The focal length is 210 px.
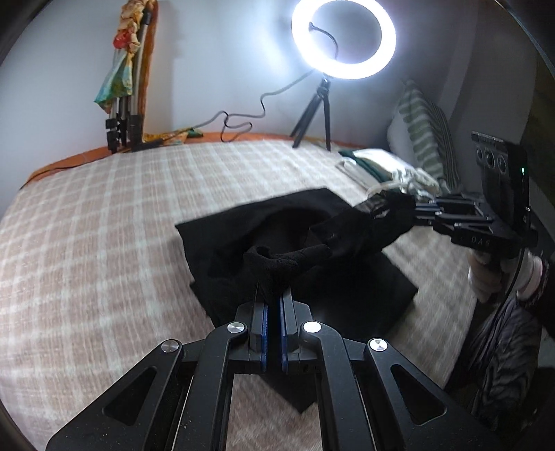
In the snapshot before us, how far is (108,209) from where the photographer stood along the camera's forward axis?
208 mm

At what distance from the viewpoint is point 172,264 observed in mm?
181

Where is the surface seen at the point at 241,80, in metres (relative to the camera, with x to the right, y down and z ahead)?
(-0.077, -0.359, 0.418)

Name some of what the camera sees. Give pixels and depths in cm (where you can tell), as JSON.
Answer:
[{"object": "black garment", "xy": [239, 250]}, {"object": "checked blanket", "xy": [104, 215], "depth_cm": 19.9}]

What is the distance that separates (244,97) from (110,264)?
474 millimetres

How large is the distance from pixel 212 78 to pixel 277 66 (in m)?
0.17

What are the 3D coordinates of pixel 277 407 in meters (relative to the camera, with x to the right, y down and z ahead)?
(0.003, 0.128, 0.115)

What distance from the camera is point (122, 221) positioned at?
19.9cm

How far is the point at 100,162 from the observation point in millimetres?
290

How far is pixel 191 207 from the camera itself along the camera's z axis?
0.823 feet

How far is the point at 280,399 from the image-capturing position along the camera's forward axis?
12.1 cm

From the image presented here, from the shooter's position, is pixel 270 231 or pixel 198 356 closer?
pixel 198 356

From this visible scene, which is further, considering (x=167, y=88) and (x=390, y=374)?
(x=167, y=88)

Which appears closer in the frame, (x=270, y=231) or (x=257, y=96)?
(x=270, y=231)

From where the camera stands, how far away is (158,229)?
208mm

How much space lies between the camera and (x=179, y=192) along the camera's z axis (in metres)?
0.27

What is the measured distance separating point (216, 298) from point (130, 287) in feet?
0.26

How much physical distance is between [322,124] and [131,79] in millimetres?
551
